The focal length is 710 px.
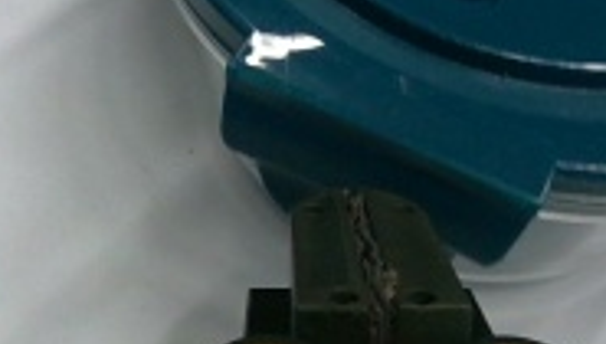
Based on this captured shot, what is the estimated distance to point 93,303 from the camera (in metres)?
0.154

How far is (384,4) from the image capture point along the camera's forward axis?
12.0 centimetres

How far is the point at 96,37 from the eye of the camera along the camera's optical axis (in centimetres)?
20.0

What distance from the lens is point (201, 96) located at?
0.632 feet

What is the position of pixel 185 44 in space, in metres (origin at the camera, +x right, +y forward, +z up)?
(-0.033, 0.203, 0.036)

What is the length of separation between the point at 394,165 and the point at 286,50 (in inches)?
1.08

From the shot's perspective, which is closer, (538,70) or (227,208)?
(538,70)

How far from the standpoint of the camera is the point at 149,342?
0.150 meters

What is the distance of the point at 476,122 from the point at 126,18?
0.423 feet

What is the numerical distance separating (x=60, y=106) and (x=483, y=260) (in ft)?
0.418

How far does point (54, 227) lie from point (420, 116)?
0.317 feet

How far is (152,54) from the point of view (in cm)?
19.9

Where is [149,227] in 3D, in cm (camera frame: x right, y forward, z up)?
(-3.6, 16.7, -1.3)

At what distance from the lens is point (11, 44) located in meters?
0.195

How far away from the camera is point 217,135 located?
185 millimetres

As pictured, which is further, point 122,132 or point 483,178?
point 122,132

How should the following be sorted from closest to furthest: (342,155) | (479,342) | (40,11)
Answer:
(479,342)
(342,155)
(40,11)

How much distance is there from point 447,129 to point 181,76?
10.8 centimetres

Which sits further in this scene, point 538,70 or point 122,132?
point 122,132

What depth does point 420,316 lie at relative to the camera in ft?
0.239

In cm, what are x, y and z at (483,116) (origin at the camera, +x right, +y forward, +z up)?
(2.7, 11.0, 0.8)

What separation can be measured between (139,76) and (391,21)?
3.73 inches

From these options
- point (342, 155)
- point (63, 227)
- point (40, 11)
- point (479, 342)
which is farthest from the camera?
point (40, 11)
